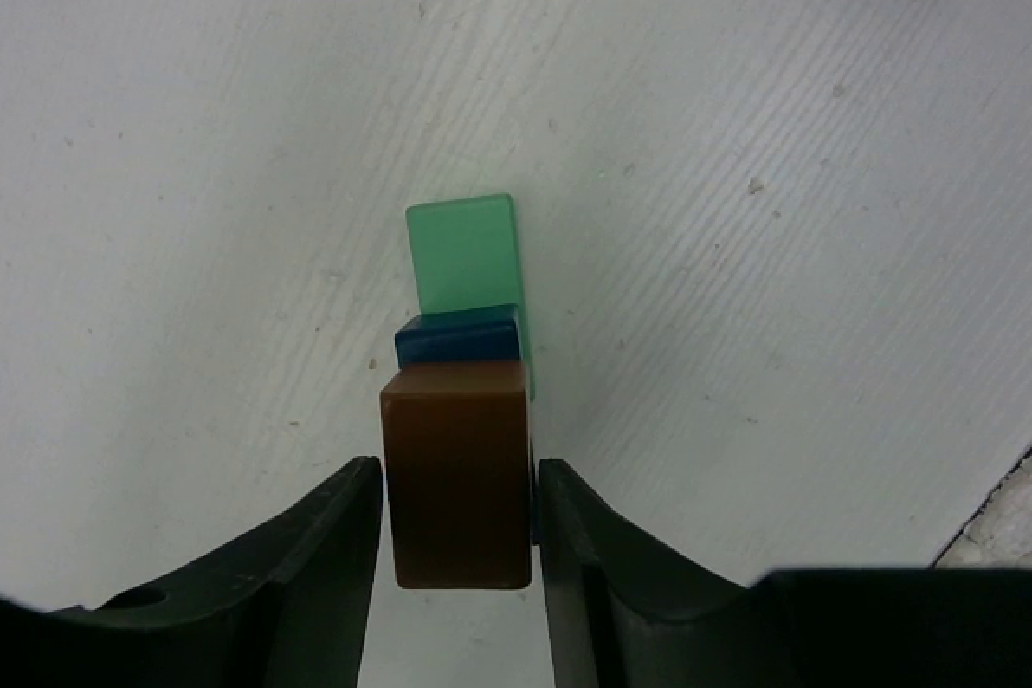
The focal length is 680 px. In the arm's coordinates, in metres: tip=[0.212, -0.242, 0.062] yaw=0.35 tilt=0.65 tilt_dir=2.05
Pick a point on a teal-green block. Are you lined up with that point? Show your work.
Teal-green block: pixel (464, 238)
Where the gripper would land if lowered straight down: (451, 506)
Gap right in the picture ≈ -0.003 m
Gap up in the picture ≈ 0.059 m
Picture right, in the arm's axes = (cos(yaw), sin(yaw)) = (cos(0.35), sin(0.35)) = (0.939, 0.343)
Picture up, in the arm's axes = (-sin(yaw), cos(yaw)) = (-0.343, 0.939)
Move = gap right × picture right + gap up × picture up = -0.003 × (0.939, 0.343) + 0.059 × (-0.343, 0.939) = (-0.023, 0.054) m
New position = tip + move = (0.212, -0.242) + (-0.023, 0.054) = (0.189, -0.188) m
Distance to move = √((-0.023)² + 0.054²) = 0.059 m
Lined up (within 0.02 m)? 0.059 ≥ 0.02, so no
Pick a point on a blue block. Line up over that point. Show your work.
Blue block: pixel (471, 333)
Where the gripper would land if lowered straight down: (451, 506)
Gap right in the picture ≈ 0.002 m
Gap up in the picture ≈ 0.035 m
Picture right, in the arm's axes = (cos(yaw), sin(yaw)) = (cos(0.35), sin(0.35)) = (0.939, 0.343)
Picture up, in the arm's axes = (-sin(yaw), cos(yaw)) = (-0.343, 0.939)
Move = gap right × picture right + gap up × picture up = 0.002 × (0.939, 0.343) + 0.035 × (-0.343, 0.939) = (-0.010, 0.034) m
New position = tip + move = (0.212, -0.242) + (-0.010, 0.034) = (0.202, -0.208) m
Distance to move = √((-0.010)² + 0.034²) = 0.035 m
Lined up before moving (within 0.02 m)? 0.035 ≥ 0.02, so no
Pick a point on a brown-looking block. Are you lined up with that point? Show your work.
Brown-looking block: pixel (452, 416)
Where the gripper would land if lowered straight down: (451, 506)
Gap right in the picture ≈ 0.002 m
Gap up in the picture ≈ 0.022 m
Picture right, in the arm's axes = (cos(yaw), sin(yaw)) = (cos(0.35), sin(0.35)) = (0.939, 0.343)
Picture up, in the arm's axes = (-sin(yaw), cos(yaw)) = (-0.343, 0.939)
Move = gap right × picture right + gap up × picture up = 0.002 × (0.939, 0.343) + 0.022 × (-0.343, 0.939) = (-0.006, 0.021) m
New position = tip + move = (0.212, -0.242) + (-0.006, 0.021) = (0.206, -0.221) m
Distance to move = √((-0.006)² + 0.021²) = 0.022 m
Lined up (within 0.02 m)? 0.022 ≥ 0.02, so no
